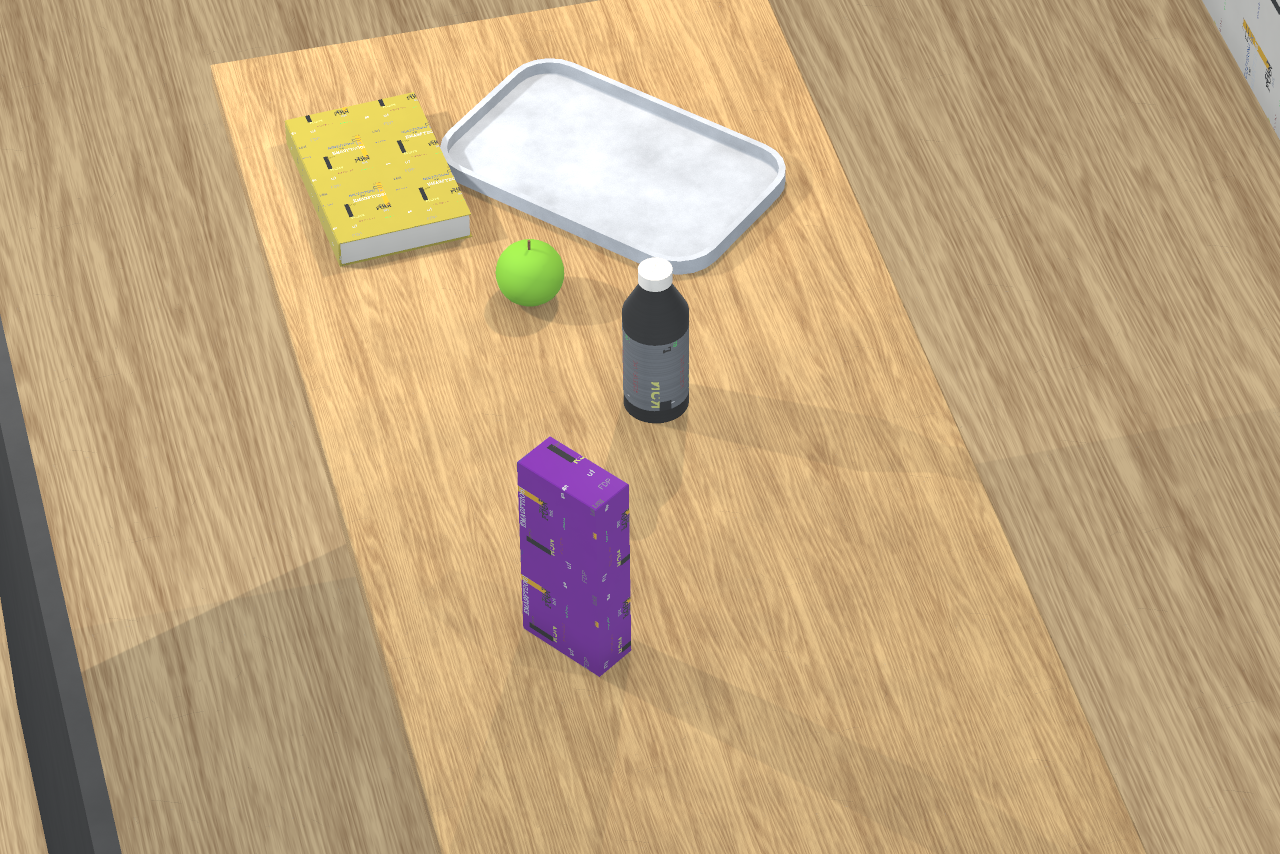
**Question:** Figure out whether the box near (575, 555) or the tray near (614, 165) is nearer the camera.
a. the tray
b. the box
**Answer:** b.

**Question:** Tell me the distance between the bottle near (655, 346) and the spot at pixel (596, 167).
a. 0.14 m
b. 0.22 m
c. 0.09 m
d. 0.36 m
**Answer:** d.

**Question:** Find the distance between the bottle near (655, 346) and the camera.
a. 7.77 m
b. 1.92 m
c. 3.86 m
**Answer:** c.

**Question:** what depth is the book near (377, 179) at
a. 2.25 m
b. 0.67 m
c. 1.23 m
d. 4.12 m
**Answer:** d.

